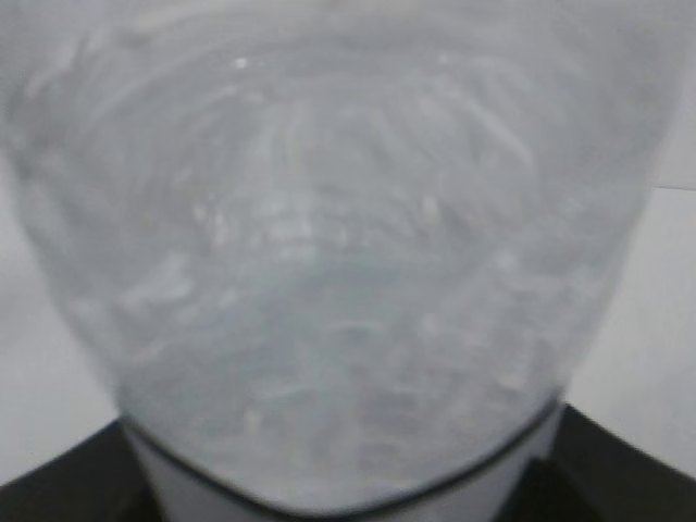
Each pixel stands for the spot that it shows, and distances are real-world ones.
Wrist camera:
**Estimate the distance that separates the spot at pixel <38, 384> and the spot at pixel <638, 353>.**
Approx. 394 mm

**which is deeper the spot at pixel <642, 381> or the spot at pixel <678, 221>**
The spot at pixel <678, 221>

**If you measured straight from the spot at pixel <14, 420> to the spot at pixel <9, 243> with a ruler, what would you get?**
Approx. 208 mm

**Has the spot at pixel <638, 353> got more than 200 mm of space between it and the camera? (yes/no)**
Yes

